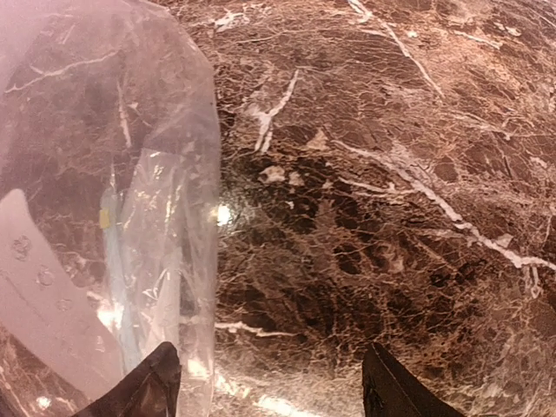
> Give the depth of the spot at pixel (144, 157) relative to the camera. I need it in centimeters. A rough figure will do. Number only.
21
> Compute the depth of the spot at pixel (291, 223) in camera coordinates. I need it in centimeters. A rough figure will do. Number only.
18
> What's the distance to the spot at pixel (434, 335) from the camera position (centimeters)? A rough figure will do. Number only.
14
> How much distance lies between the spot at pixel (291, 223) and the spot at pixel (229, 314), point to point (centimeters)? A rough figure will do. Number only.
7
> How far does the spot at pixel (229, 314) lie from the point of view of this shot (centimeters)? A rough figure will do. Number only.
17
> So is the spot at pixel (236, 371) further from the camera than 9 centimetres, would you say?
yes
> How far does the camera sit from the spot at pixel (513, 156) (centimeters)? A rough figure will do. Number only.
15
